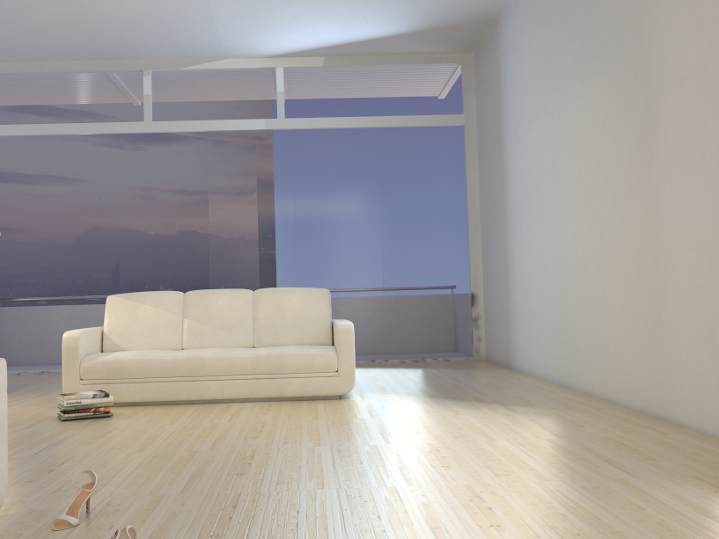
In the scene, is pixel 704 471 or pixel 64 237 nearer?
pixel 704 471

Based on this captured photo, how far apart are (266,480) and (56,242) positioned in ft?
36.1

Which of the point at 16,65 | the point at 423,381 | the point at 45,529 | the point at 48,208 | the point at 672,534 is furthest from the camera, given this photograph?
the point at 48,208

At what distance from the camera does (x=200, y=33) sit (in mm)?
8121

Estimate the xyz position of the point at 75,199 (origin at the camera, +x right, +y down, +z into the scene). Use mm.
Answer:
(-4930, -1220, 13339)

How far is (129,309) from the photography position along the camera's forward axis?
6331 millimetres

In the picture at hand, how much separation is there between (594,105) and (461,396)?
7.47ft

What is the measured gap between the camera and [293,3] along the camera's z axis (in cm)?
738

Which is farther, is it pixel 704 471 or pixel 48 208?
pixel 48 208

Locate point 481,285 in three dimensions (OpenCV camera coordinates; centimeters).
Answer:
(141, 18, 908)

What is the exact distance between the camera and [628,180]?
4913 mm

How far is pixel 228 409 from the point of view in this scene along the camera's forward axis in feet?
17.8

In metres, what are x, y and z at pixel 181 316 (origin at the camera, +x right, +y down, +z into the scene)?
(-1.46, 0.39, 6.36)

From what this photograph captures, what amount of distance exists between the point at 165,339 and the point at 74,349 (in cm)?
79

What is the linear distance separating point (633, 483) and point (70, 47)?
750 centimetres

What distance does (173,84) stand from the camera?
9.68 m

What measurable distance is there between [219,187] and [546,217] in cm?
399

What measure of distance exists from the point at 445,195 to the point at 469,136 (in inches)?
29.2

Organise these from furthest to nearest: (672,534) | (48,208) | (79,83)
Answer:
(48,208) > (79,83) > (672,534)

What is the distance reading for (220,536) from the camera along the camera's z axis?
247 centimetres

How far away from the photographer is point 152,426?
4.76 metres

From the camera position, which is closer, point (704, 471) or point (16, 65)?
point (704, 471)

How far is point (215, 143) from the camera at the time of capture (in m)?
8.97
